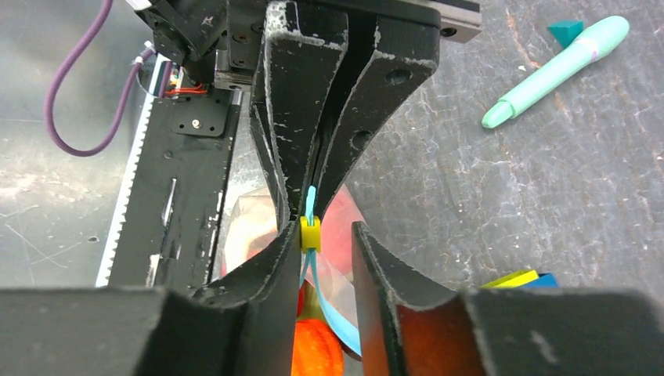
> How far does the camera sit from point (358, 79)?
~4.0 inches.
> Depth reading at point (190, 142)?
~17.1 inches.
> Quick one: point (662, 153) nearer the lens than point (382, 82)?
No.
> How far is point (74, 311) from where the picture was taken?
~1.3 inches.
> How much distance separates the camera from point (135, 134)?
~17.3 inches.
> i need the depth for point (650, 209)
~16.3 inches.
